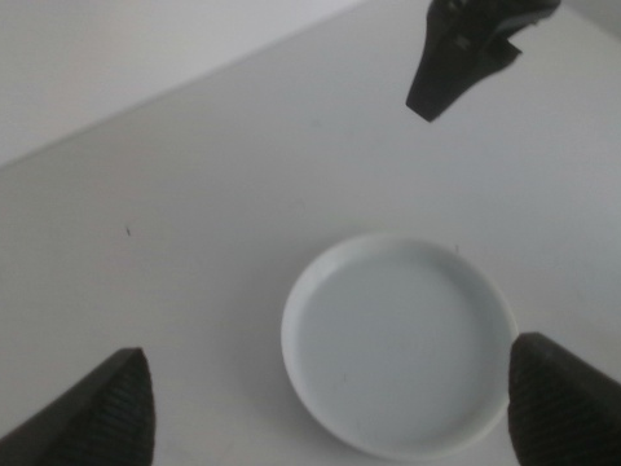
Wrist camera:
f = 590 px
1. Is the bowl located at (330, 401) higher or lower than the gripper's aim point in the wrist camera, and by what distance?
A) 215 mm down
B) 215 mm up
A
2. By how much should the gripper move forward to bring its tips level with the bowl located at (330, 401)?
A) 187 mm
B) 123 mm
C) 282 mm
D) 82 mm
C
